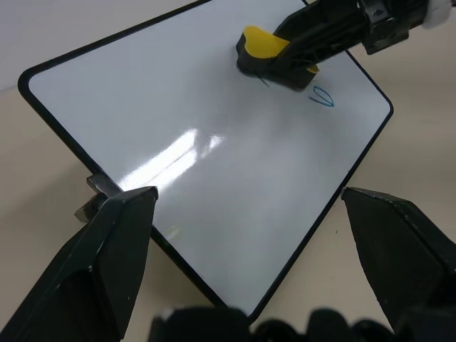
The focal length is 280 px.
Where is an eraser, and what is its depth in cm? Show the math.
Pixel: (260, 44)
Edge pixels: (237, 44), (312, 77)
Apparent span = √((312 − 237)² + (77 − 44)²) = 82 px
Actual span ≈ 6.6 cm
Depth = focal length × actual span / apparent span = 280 × 6.6 / 82 = 22.5 cm
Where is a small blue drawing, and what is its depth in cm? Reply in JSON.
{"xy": [323, 97], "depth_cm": 25.1}
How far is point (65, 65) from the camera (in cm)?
15.3
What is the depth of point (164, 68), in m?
0.186
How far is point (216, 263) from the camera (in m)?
0.166
